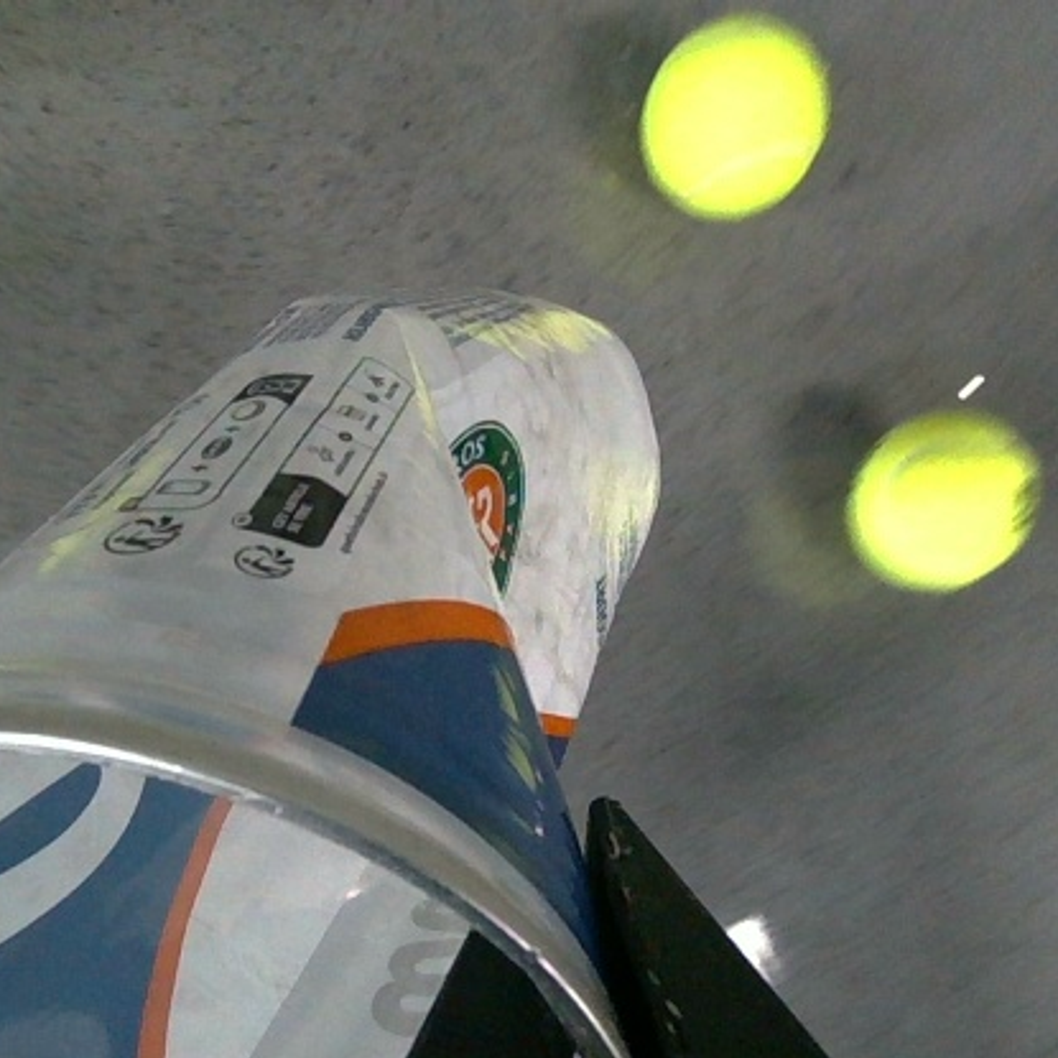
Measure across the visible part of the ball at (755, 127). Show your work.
Actual size ≈ 6.4 cm
Opposite edges: (655, 77), (814, 157)
Size in pixels = √((814 - 655)² + (157 - 77)²) = 178 px
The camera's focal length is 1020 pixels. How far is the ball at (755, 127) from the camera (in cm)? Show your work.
Distance from the camera = focal length × actual size / size in pixels = 1020 × 6.4 / 178 = 36.7 cm
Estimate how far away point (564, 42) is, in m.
0.39
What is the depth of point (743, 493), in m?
0.40
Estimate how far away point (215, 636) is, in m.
0.07
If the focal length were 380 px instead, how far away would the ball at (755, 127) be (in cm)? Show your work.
Distance from the camera = focal length × actual size / size in pixels = 380 × 6.4 / 178 = 13.7 cm
